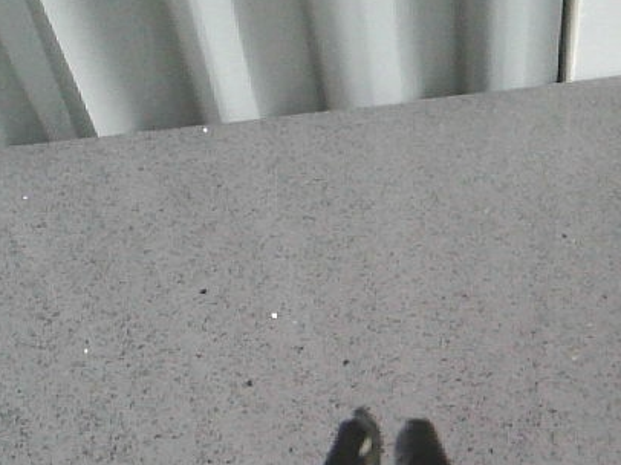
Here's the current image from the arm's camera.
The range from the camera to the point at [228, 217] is 57.9 centimetres.
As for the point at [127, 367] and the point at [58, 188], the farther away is the point at [58, 188].
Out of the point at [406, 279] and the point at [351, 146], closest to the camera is the point at [406, 279].
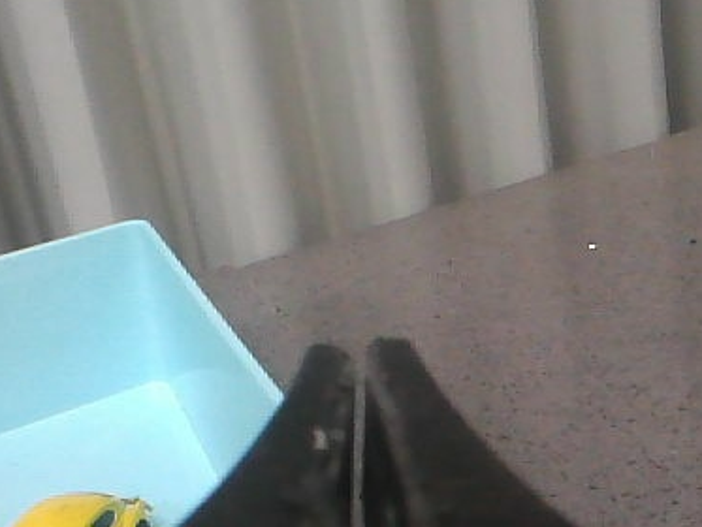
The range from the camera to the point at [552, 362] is 54.0 centimetres.
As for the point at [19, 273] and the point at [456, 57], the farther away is the point at [456, 57].
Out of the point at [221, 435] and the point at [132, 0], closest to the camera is the point at [221, 435].
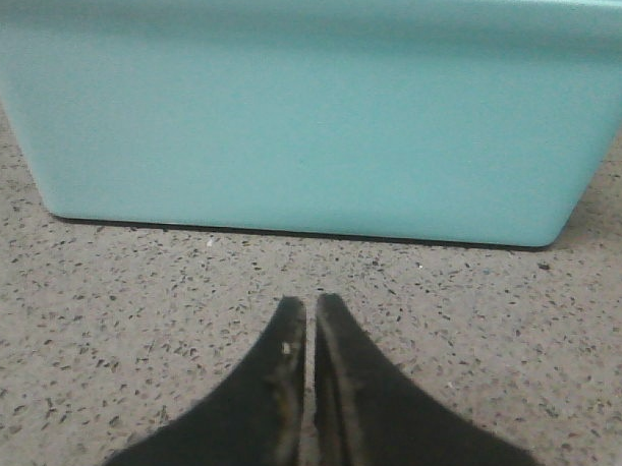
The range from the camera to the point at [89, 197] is 20.2 centimetres.
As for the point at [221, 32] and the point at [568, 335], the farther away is the point at [568, 335].
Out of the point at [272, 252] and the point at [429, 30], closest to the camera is the point at [429, 30].
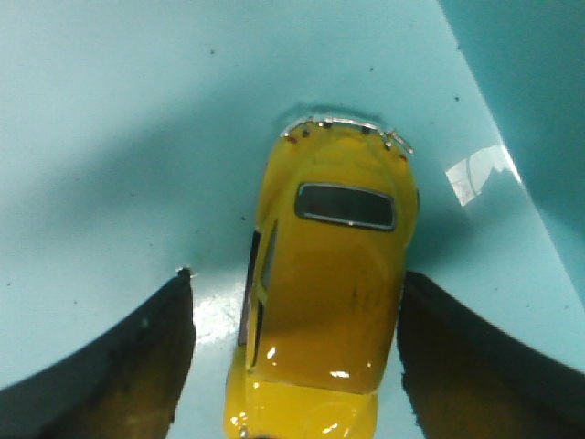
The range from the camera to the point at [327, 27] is 13.7 centimetres.
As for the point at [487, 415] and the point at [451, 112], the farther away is the point at [451, 112].
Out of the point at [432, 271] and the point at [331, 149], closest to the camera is the point at [331, 149].
